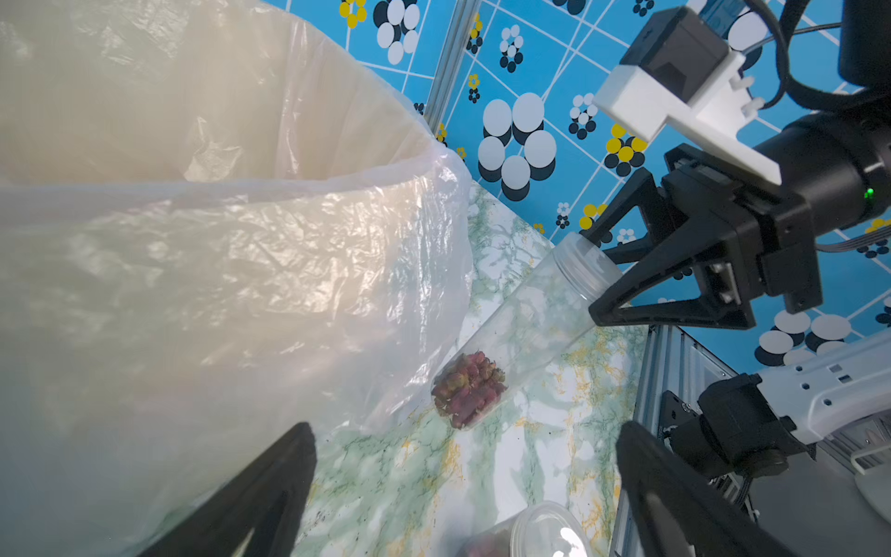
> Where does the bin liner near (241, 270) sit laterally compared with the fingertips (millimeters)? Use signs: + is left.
63
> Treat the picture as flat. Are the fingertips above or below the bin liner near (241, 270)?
below
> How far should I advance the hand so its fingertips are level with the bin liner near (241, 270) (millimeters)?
16
